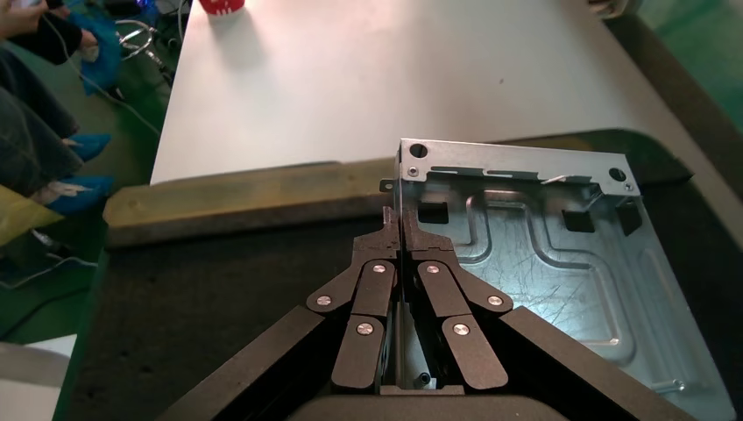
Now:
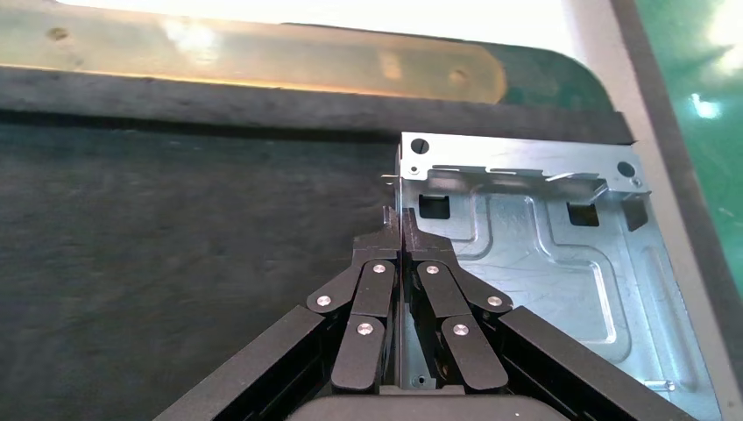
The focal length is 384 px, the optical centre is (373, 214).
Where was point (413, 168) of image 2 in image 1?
moved
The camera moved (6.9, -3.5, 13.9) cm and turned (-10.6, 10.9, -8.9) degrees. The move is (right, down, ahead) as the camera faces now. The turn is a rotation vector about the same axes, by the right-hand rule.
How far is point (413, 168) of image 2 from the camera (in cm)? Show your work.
Same point in image 1: it moved, so can't triangulate
Estimated depth ≈ 16.5 cm
